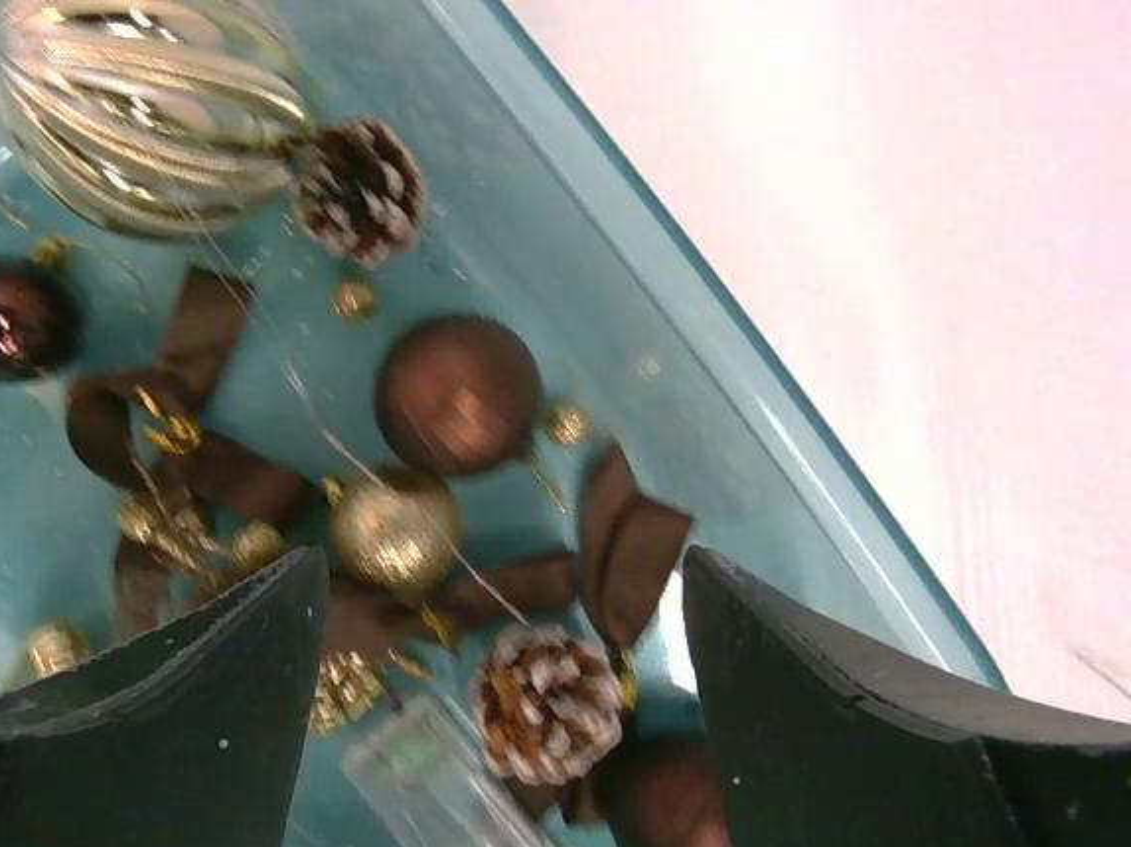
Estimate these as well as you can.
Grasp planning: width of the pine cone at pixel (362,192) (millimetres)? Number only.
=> 38
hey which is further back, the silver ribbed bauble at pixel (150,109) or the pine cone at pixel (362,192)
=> pine cone
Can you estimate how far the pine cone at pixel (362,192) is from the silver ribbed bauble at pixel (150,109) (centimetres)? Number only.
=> 5.6
